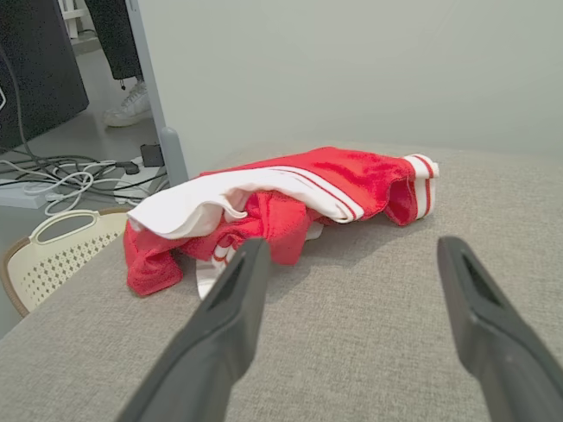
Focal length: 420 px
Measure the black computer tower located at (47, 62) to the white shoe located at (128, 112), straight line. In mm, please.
299 millimeters.
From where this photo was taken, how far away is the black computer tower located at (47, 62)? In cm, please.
165.2 centimeters.
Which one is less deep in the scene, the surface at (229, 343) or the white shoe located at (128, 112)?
The surface at (229, 343).
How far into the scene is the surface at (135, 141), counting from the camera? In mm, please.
1611 millimeters.
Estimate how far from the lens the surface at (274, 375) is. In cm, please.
22.3 centimeters.
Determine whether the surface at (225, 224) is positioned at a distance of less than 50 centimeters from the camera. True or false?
True.
